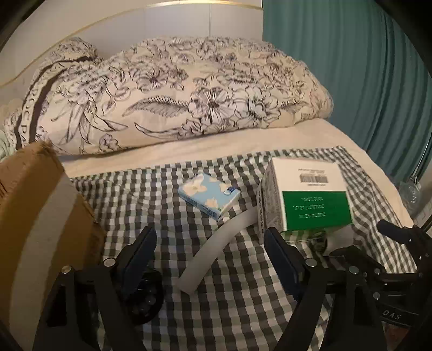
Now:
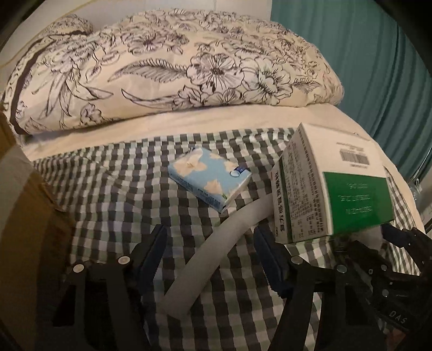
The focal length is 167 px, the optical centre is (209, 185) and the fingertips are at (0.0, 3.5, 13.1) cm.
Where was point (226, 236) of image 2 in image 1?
[222, 237]
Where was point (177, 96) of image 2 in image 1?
[181, 128]
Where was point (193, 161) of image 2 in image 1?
[197, 184]
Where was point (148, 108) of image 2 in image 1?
[158, 138]
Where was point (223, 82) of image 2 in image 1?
[218, 114]
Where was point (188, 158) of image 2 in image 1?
[193, 182]
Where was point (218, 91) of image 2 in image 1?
[215, 122]
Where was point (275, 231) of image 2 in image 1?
[259, 234]
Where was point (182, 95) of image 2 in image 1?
[186, 128]
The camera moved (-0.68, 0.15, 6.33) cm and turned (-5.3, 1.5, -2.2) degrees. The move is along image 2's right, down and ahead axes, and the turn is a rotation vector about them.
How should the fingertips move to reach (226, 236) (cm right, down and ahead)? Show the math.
Same point in image 1: (222, 237)
Lens distortion: too large to triangulate
Estimated depth: about 13.5 cm
Right of the camera: about 1.5 cm
Down from the camera: about 4.3 cm
Offset = (right, down, depth) - fingertips = (1.5, 4.3, 13.5) - (0.0, 3.5, 13.1) = (1.5, 0.8, 0.4) cm
Would closing now pinch that exact spot? yes
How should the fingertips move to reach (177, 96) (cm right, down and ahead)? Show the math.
Same point in image 1: (181, 128)
Lens distortion: too large to triangulate
Estimated depth: about 25.2 cm
Right of the camera: about -5.4 cm
Down from the camera: about -15.1 cm
Offset = (right, down, depth) - fingertips = (-5.4, -15.1, 25.2) - (0.0, 3.5, 13.1) = (-5.4, -18.6, 12.1) cm
Would closing now pinch that exact spot? no
